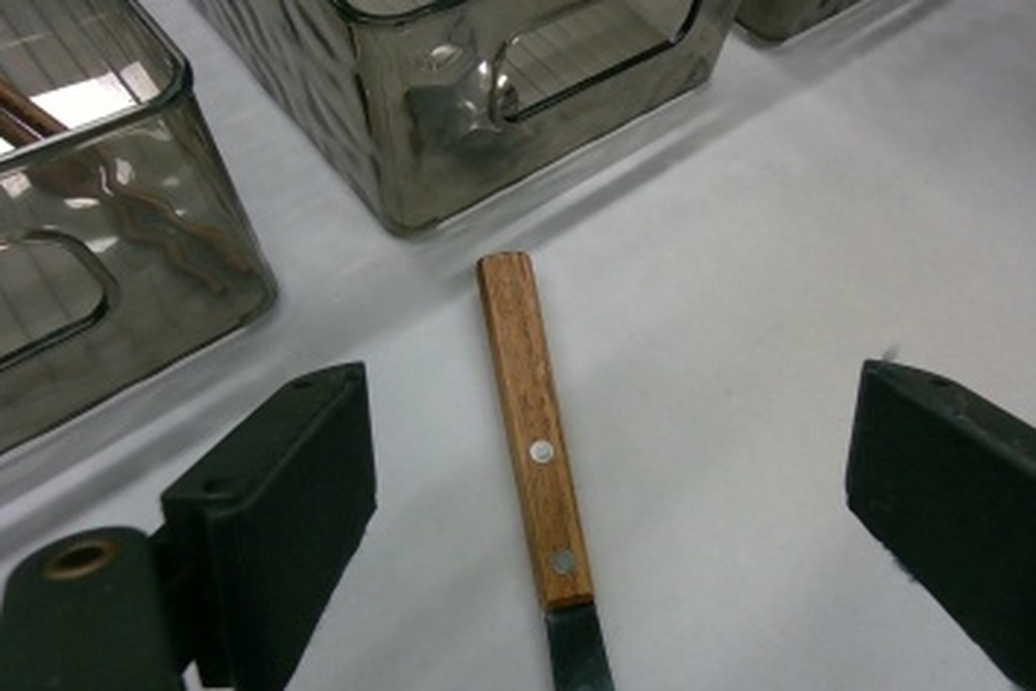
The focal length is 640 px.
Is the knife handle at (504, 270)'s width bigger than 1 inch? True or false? False.
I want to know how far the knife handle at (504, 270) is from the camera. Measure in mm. 185 millimeters.
